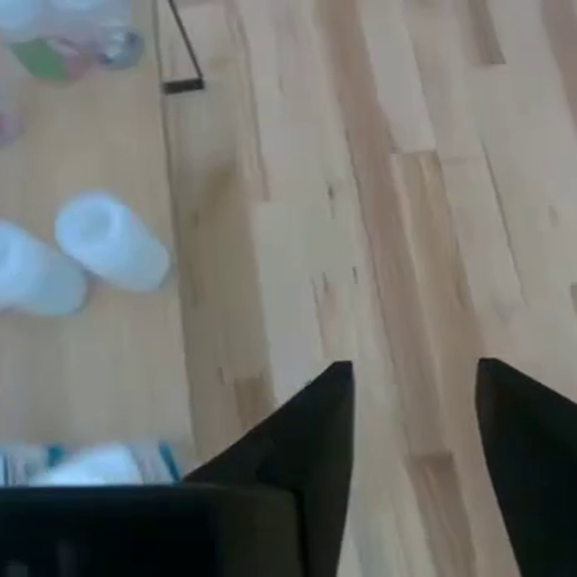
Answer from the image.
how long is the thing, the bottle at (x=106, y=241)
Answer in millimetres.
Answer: Probably 63 millimetres.
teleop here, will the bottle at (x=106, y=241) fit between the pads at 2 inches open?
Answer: Yes.
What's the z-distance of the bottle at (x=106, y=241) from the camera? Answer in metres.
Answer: Its depth is about 0.239 metres.
